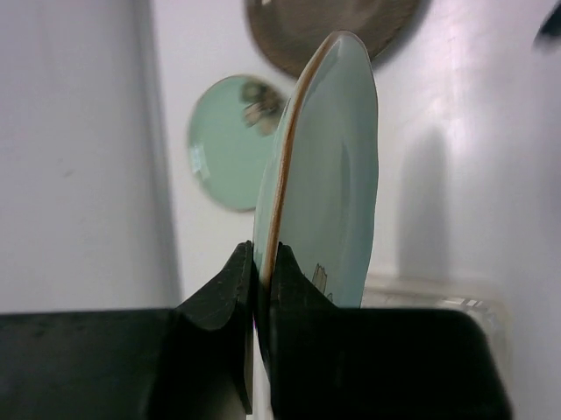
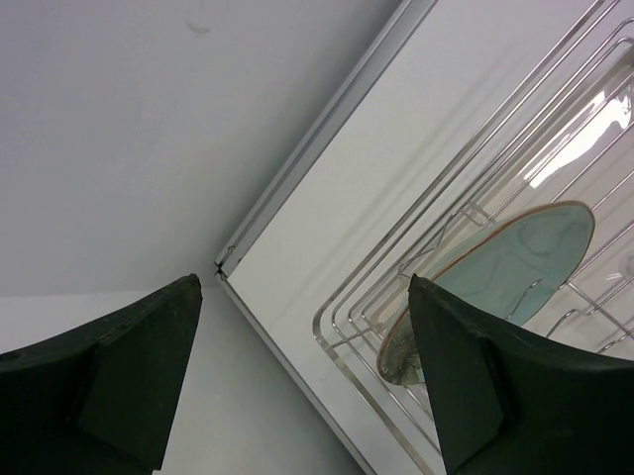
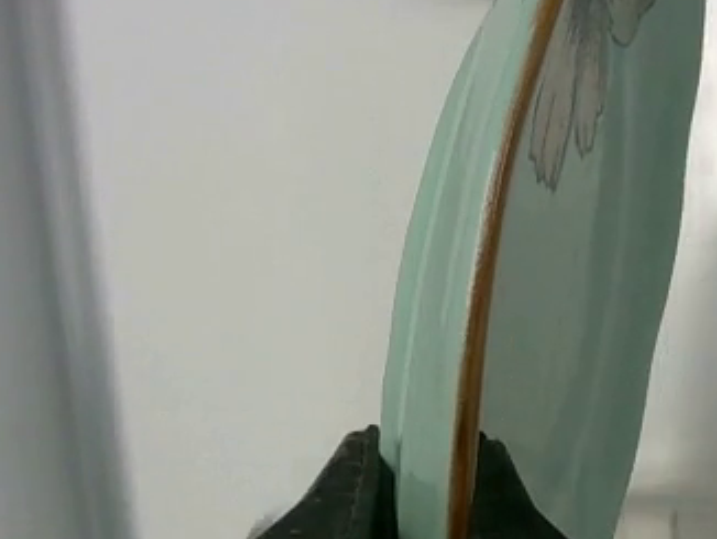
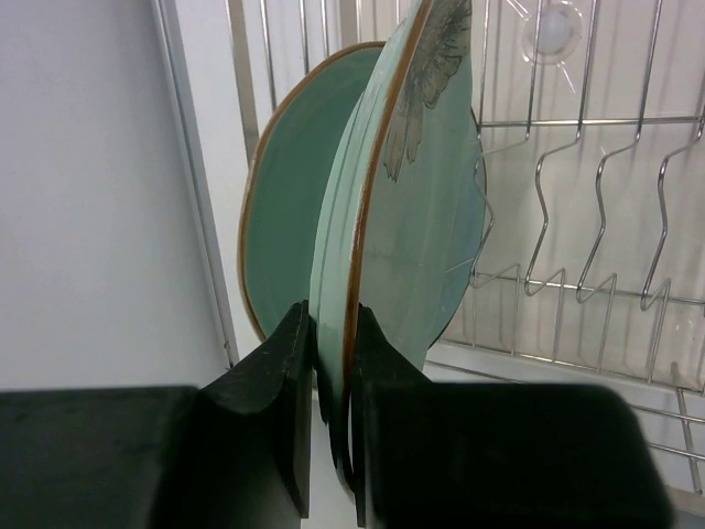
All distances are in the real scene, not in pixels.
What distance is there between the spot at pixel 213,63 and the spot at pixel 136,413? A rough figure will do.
477 mm

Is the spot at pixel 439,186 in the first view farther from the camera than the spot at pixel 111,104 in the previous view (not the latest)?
nope

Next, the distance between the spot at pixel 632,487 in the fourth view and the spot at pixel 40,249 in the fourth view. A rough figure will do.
513 mm

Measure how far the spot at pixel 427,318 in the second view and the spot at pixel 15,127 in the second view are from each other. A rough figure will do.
401 mm

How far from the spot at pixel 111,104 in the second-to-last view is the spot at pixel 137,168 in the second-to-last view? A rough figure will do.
46 mm

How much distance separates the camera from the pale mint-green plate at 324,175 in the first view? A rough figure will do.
162 mm

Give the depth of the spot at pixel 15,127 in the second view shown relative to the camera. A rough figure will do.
346 mm

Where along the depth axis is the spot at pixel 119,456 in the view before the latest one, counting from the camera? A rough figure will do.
576 mm

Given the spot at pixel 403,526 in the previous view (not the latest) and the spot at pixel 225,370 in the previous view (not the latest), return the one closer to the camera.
the spot at pixel 403,526 in the previous view (not the latest)

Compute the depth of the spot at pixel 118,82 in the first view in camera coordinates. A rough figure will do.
609 mm

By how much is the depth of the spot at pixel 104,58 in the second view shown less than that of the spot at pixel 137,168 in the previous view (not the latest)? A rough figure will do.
214 mm

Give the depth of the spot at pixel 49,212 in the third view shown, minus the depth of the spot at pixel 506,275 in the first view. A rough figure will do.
240 mm

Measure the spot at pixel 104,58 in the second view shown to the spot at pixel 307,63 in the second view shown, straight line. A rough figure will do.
246 mm

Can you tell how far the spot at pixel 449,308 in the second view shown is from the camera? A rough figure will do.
106 mm

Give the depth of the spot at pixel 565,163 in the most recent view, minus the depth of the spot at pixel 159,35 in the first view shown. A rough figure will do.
-295 mm

